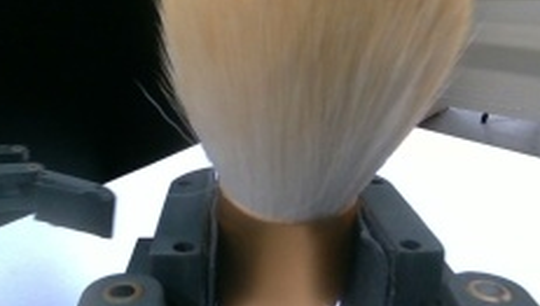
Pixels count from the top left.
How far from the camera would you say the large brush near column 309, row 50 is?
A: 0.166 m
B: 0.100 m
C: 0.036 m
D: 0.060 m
D: 0.060 m
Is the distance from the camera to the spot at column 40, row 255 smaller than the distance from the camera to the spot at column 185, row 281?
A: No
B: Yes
A: No
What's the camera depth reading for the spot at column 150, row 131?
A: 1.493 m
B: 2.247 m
A: 1.493 m
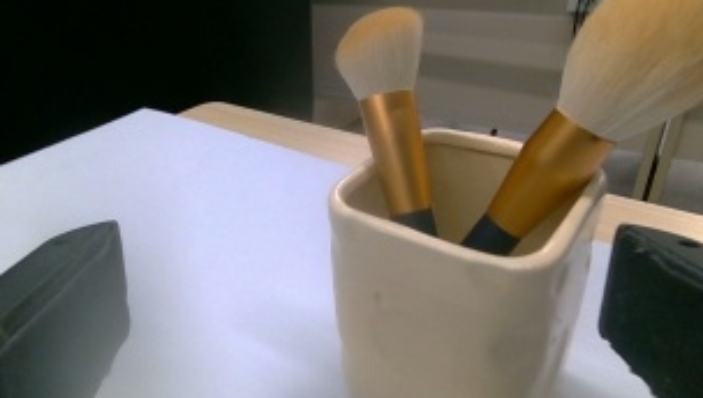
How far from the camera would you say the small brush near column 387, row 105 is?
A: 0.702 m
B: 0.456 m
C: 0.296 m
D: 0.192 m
D: 0.192 m
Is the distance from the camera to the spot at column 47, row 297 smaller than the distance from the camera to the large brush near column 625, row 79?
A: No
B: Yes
B: Yes
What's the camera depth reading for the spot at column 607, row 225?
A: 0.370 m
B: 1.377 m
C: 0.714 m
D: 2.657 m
A: 0.370 m
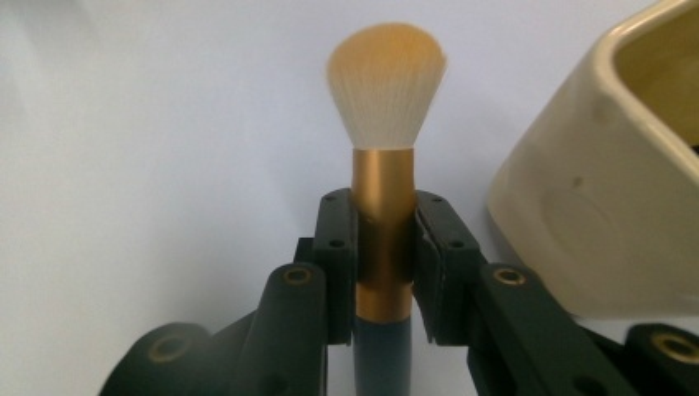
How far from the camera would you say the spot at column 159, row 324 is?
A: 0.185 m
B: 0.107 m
A: 0.185 m
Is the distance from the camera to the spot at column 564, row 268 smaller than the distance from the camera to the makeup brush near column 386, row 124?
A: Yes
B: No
B: No
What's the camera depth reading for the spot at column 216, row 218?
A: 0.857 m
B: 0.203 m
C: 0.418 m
B: 0.203 m
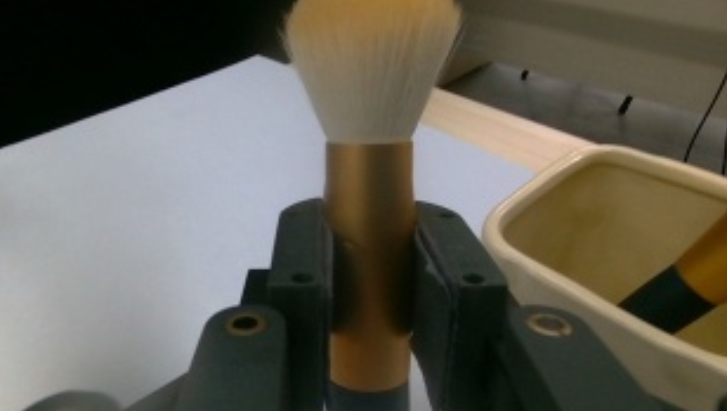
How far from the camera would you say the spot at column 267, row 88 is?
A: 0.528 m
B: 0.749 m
A: 0.528 m
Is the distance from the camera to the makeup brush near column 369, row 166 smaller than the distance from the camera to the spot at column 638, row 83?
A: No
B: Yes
B: Yes
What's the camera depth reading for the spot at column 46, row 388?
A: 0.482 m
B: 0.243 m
B: 0.243 m
